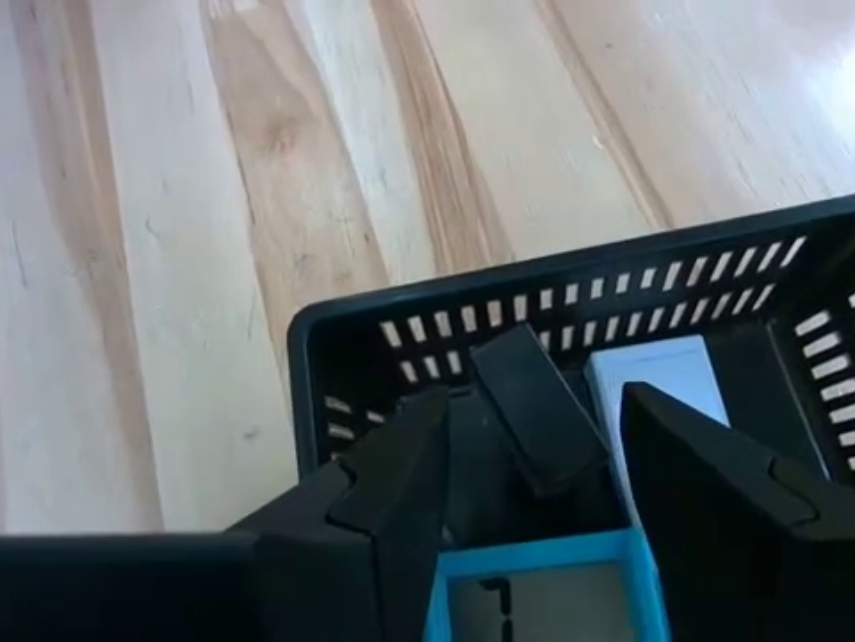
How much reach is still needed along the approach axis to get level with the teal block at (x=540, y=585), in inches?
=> 0.7 in from the fingertips.
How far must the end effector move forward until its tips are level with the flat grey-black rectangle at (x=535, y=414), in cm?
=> It's 1.2 cm.
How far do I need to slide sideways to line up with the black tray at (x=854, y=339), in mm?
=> Just about 88 mm right.
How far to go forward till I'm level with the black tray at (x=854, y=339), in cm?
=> 5.2 cm forward.
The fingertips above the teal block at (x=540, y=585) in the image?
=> Yes.
